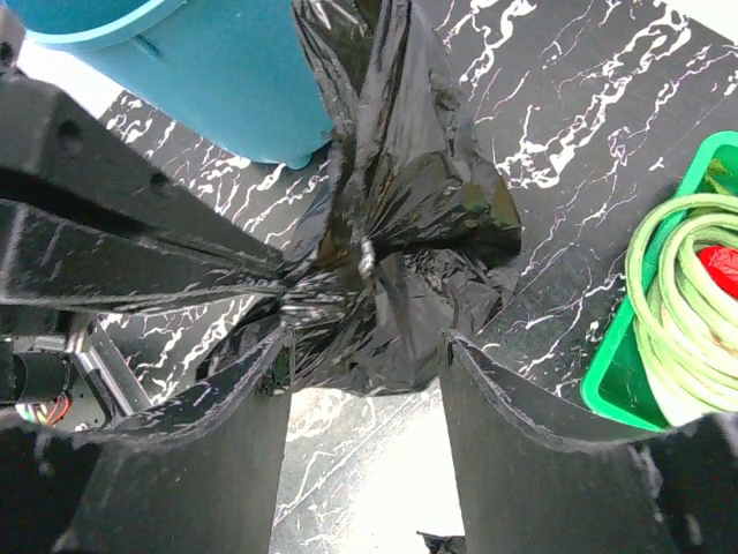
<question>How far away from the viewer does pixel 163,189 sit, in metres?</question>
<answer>0.14 metres</answer>
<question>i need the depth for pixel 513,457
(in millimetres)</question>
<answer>73 millimetres</answer>
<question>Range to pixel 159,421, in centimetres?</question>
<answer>8 centimetres</answer>
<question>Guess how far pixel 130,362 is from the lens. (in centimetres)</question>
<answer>56 centimetres</answer>
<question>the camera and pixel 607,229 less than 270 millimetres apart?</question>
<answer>no</answer>
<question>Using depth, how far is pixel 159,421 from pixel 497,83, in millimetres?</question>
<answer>499 millimetres</answer>
